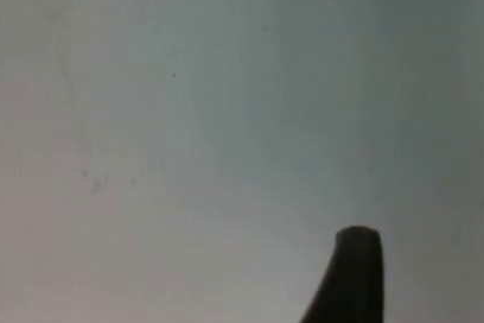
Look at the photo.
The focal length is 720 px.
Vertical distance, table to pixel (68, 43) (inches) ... 0.0
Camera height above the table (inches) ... 12.5
